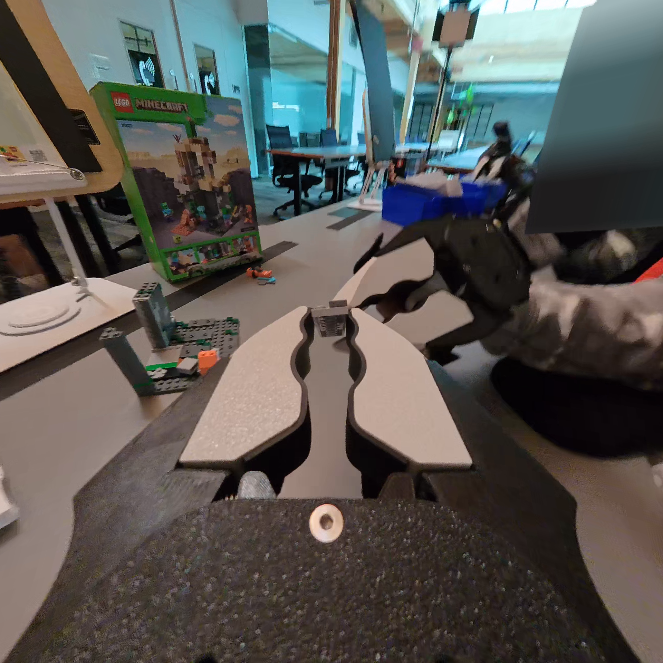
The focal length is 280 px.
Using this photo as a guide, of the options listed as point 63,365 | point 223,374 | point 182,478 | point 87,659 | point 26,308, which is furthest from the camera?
point 26,308

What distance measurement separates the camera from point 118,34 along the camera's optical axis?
3531mm

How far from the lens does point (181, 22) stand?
405.8cm

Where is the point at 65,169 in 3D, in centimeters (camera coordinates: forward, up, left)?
(33.4, 19.5, 32.0)

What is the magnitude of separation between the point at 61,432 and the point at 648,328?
0.531m

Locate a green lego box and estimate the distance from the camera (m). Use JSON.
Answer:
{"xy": [190, 179], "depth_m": 0.447}

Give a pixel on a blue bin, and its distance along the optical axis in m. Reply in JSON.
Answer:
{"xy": [430, 204], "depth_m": 0.824}

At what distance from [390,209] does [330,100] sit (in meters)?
5.114

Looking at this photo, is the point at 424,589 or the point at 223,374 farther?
the point at 223,374

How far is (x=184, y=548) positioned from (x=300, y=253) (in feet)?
2.102

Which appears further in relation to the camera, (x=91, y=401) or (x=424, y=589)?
(x=91, y=401)

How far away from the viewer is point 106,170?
38.1cm

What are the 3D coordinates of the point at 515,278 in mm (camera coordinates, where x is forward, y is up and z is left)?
(195, 37, -129)

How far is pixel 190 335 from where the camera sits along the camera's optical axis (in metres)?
0.358

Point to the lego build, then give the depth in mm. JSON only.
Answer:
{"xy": [179, 344], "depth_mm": 341}

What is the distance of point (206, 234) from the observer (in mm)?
497

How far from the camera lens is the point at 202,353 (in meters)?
0.282

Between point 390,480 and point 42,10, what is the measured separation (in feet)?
2.038

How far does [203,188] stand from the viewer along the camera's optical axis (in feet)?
1.528

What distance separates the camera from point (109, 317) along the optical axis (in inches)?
15.35
